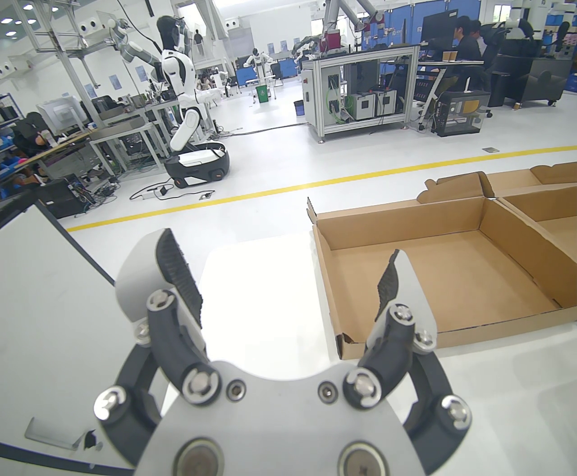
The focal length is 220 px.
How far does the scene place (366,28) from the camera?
8.881 ft

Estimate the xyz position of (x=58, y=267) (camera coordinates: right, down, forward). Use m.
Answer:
(-0.453, 0.053, 0.410)

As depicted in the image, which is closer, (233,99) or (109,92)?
(109,92)

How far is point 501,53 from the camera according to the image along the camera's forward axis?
2211mm

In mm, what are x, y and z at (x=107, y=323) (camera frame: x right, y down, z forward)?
(-418, 199, 497)

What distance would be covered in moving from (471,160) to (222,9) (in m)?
6.185

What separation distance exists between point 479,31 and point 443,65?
70.0 centimetres

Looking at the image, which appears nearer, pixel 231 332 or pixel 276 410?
pixel 276 410

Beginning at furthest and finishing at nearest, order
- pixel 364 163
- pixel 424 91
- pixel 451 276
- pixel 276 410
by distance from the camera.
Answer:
pixel 424 91
pixel 364 163
pixel 451 276
pixel 276 410

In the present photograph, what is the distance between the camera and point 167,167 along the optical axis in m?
2.358

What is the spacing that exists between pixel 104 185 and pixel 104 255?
1.942 meters

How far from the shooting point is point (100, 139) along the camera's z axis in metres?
2.868

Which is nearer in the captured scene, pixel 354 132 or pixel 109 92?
pixel 354 132

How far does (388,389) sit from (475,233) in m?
0.470

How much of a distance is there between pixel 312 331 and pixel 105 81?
5.597 meters

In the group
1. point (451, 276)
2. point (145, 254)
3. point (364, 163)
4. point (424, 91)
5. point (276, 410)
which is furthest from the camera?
point (424, 91)

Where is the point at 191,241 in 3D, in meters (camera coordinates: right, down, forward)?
(-0.717, 0.003, 1.713)

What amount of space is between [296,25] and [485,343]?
687.1 cm

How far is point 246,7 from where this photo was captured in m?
4.587

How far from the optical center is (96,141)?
9.420 feet

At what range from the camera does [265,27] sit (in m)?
4.819

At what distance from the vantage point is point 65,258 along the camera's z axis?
1.397 feet

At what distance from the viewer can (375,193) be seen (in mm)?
1780
